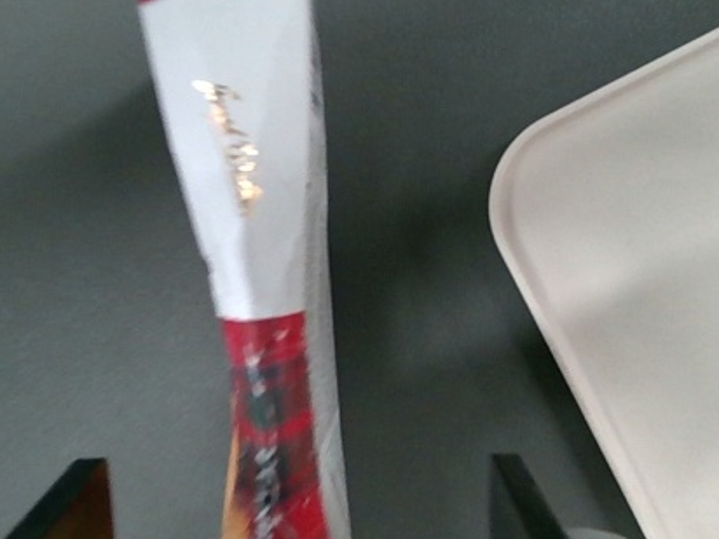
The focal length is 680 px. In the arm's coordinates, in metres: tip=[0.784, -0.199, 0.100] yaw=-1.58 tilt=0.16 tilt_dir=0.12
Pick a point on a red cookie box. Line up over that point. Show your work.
Red cookie box: pixel (253, 344)
Going straight down, the gripper lands at: (294, 464)
Offset right in the picture ≈ -0.006 m
Offset up in the picture ≈ 0.033 m
Picture right, in the arm's axes = (cos(yaw), sin(yaw)) = (cos(-1.58), sin(-1.58)) = (-0.009, -1.000)
Picture up, in the arm's axes = (-sin(yaw), cos(yaw)) = (1.000, -0.009)
Move = offset right × picture right + offset up × picture up = -0.006 × (-0.009, -1.000) + 0.033 × (1.000, -0.009) = (0.033, 0.006) m
Goal = tip + move = (0.784, -0.199) + (0.033, 0.006) = (0.817, -0.193) m
Distance to move = √(0.033² + 0.006²) = 0.034 m
Lined up to begin with (within 0.02 m)? 0.034 ≥ 0.02, so no
